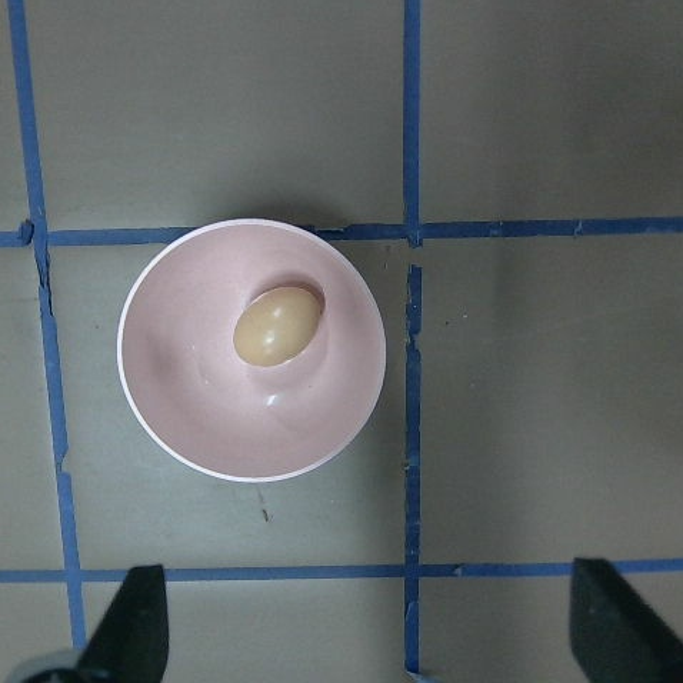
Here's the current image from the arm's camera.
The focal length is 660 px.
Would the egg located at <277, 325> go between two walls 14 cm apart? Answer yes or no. Yes
